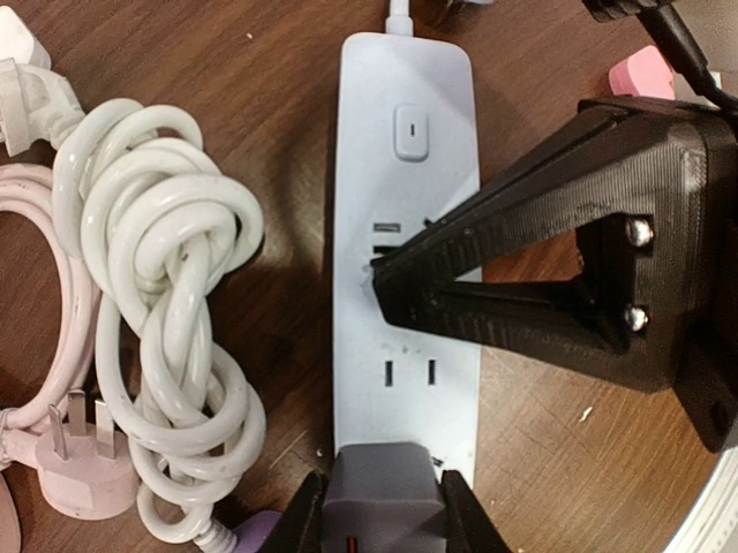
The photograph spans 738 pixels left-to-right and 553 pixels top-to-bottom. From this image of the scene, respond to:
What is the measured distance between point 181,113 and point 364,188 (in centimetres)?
6.2

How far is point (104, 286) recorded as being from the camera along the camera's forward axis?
0.280 ft

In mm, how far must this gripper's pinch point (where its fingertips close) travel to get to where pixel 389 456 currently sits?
9

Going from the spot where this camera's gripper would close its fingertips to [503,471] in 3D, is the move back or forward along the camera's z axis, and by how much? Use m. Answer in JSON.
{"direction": "forward", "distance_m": 0.059}

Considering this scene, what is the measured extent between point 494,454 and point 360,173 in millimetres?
125

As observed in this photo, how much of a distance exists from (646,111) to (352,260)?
3.33 inches

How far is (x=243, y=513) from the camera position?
0.411 feet

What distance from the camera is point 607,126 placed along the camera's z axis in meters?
0.075

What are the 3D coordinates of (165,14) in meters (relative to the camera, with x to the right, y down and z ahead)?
(-0.088, -0.113, 0.116)

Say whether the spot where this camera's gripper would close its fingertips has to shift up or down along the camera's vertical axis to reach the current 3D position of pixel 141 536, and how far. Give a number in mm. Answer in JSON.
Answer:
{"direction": "down", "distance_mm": 48}

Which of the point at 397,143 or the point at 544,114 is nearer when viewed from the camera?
the point at 397,143

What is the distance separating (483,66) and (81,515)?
228mm

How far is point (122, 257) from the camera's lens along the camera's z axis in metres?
0.079

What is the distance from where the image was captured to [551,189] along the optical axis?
6.9 cm

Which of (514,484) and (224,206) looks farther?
(514,484)

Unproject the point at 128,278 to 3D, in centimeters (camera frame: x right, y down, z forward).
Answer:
(-6.2, -0.2, 8.2)

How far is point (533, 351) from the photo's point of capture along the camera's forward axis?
0.296 feet

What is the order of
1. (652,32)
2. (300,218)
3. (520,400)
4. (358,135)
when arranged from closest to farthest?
(652,32) → (358,135) → (300,218) → (520,400)

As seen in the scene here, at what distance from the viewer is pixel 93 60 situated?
10.9 centimetres

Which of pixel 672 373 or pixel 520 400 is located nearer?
pixel 672 373

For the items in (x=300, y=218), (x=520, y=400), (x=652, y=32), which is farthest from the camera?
(x=520, y=400)

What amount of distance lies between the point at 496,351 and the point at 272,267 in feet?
0.302

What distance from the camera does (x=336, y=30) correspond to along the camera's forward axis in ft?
0.437

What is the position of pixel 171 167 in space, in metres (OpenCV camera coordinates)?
(-0.054, -0.032, 0.088)

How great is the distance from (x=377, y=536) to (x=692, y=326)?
0.085 metres

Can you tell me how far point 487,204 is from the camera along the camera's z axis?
0.272 ft

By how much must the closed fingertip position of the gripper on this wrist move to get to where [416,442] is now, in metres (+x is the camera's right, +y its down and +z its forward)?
(0.010, -0.008, 0.014)
